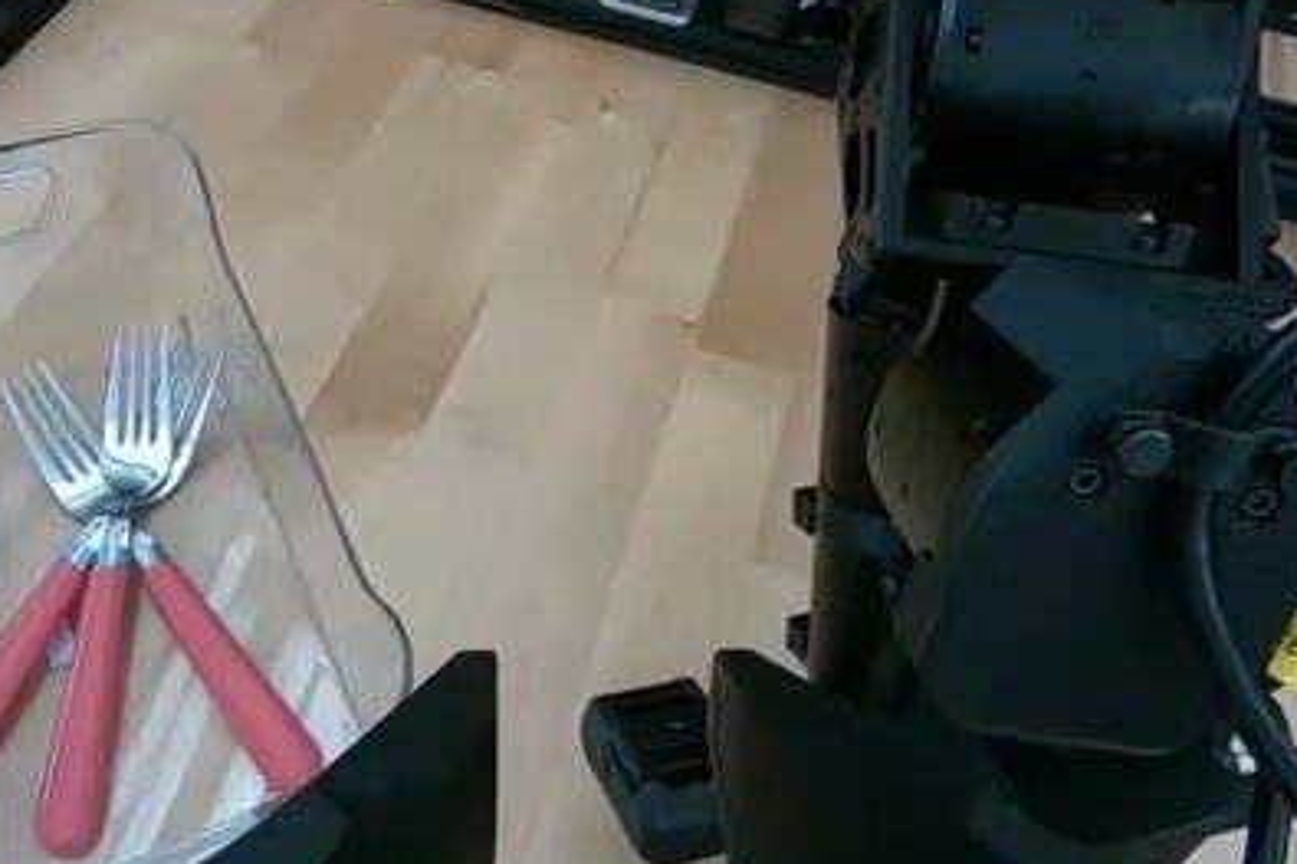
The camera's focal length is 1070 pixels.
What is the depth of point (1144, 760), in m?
0.225
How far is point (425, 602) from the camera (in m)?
0.394
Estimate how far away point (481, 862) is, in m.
0.087
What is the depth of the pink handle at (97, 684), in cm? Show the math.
Physical size ≈ 10.0 cm
Edge pixels: (63, 856), (122, 563)
Apparent size = √((122 - 63)² + (856 - 563)²) = 299 px
Distance from the camera = focal length × physical size / apparent size = 1070 × 10.0 / 299 = 35.8 cm
